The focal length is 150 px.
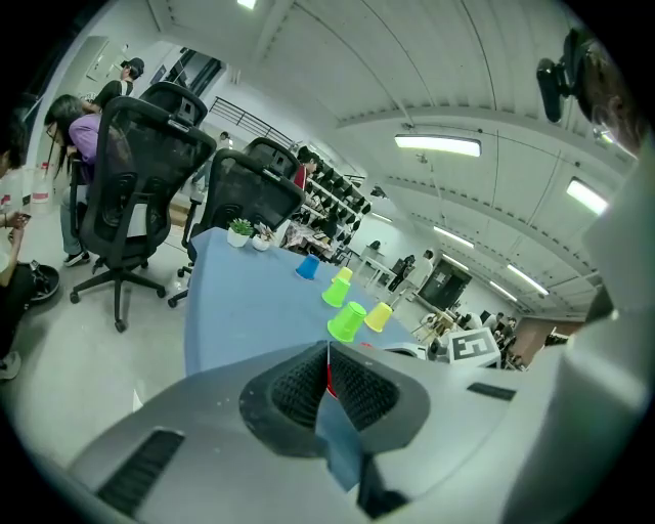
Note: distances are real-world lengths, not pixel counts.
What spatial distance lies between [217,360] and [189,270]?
1.428 metres

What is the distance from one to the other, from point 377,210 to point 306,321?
231.20 inches

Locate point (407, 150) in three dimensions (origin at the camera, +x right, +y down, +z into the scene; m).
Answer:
(1.512, -2.089, 2.211)

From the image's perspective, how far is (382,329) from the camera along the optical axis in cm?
49.4

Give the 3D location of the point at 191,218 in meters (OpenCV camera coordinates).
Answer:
(-0.853, -0.311, 0.800)

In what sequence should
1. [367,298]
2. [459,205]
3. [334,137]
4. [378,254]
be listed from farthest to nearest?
[378,254], [334,137], [459,205], [367,298]

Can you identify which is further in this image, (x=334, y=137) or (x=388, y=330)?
(x=334, y=137)

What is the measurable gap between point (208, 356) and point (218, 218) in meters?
0.823

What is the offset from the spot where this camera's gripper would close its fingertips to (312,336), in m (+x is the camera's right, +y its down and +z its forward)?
(-0.031, 0.088, 0.188)

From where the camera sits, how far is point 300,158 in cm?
205.4

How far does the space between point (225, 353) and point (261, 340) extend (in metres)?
0.063

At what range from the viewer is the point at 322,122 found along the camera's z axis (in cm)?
241.3

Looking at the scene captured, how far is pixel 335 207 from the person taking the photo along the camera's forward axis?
282.8 cm

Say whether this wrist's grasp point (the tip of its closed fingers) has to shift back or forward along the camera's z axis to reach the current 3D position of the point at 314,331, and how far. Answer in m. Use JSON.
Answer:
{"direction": "forward", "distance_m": 0.206}

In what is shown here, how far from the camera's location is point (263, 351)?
0.207m

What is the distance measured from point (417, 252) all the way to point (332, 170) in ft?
12.708

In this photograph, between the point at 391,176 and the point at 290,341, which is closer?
the point at 290,341

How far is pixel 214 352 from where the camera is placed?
0.159 m

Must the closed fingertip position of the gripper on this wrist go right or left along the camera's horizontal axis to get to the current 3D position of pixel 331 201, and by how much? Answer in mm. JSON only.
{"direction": "right", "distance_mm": 123}

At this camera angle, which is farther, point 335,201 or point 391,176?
point 391,176

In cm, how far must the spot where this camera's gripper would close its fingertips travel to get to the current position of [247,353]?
15.6

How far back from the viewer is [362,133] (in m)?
2.407

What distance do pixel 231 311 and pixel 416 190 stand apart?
13.229 feet

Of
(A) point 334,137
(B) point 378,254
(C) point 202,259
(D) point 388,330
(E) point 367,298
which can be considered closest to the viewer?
(C) point 202,259

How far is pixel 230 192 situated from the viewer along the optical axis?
2.211 ft

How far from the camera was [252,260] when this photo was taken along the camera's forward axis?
439 mm

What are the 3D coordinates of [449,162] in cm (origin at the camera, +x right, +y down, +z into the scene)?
(200.1, -166.3, 178.1)
